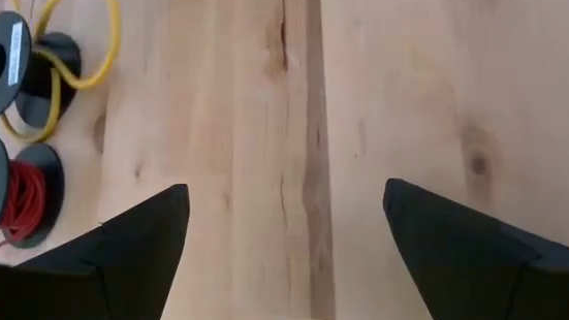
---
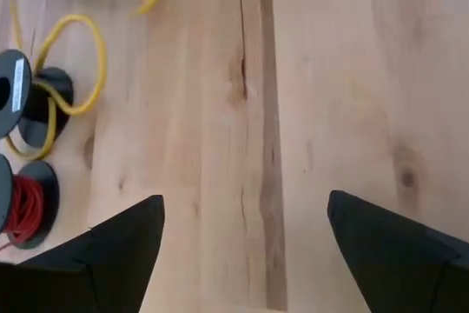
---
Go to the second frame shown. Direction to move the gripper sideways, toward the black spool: left.
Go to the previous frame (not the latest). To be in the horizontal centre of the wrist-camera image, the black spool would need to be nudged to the right.
